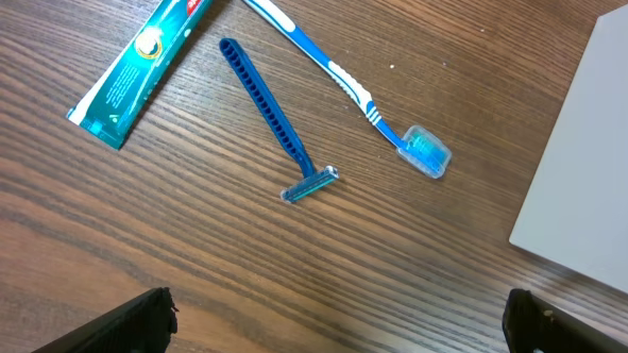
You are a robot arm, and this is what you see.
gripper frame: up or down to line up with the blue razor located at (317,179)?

down

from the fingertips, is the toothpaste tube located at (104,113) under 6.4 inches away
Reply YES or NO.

NO

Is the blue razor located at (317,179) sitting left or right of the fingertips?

left

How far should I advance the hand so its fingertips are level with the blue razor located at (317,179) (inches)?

5

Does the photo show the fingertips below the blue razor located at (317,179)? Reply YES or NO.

YES

